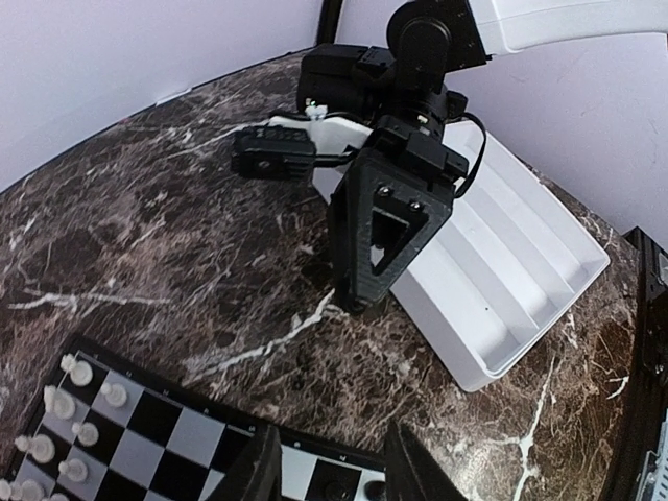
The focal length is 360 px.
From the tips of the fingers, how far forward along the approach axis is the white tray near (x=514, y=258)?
Still 10.6 inches.
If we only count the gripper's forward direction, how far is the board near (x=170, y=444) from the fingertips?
I'd say 2.6 inches.
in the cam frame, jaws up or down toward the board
It has to go down to point at the board.
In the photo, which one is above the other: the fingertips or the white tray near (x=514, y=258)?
In the photo, the white tray near (x=514, y=258) is above the fingertips.
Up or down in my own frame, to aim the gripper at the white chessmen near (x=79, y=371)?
In the end effector's frame, pointing straight at the white chessmen near (x=79, y=371) requires the gripper to move down.
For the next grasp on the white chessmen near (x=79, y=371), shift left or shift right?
left
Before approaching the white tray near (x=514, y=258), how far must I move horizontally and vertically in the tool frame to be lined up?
To line the gripper up with the white tray near (x=514, y=258) in its own frame, it should move 8.2 inches right and 2.7 inches down.
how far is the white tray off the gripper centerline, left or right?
About 8.2 inches right, I think.
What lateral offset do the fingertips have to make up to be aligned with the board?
About 4.1 inches left, I think.
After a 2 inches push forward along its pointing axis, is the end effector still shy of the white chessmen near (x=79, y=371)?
Yes.
